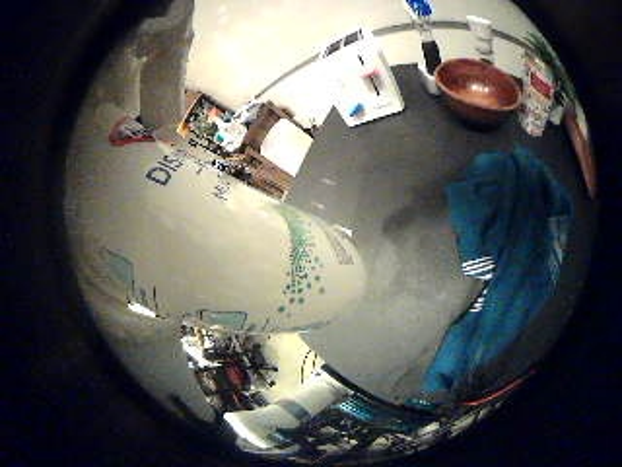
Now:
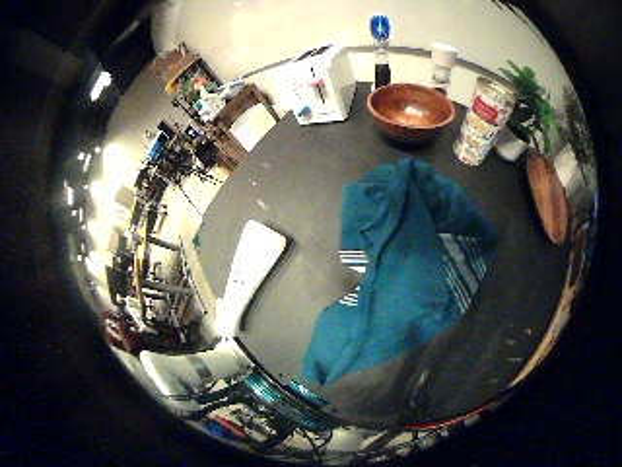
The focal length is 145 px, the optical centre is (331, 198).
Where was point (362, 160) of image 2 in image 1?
[448, 152]
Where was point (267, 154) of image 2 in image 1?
[323, 169]
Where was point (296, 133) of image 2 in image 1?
[349, 137]
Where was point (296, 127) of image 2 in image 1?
[347, 130]
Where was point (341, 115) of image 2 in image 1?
[399, 106]
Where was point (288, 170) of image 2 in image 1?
[361, 181]
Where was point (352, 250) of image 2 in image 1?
[480, 257]
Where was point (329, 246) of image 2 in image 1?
[446, 260]
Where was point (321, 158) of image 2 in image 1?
[399, 159]
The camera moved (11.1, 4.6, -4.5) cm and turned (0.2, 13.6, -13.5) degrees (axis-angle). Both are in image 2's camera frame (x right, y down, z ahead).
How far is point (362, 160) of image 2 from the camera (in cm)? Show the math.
Match in image 1: (448, 152)
Lens distortion: too large to triangulate
Depth by eye ≈ 31.9 cm
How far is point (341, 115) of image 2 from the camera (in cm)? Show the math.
Match in image 1: (399, 106)
Lens distortion: too large to triangulate
Depth by eye ≈ 37.3 cm
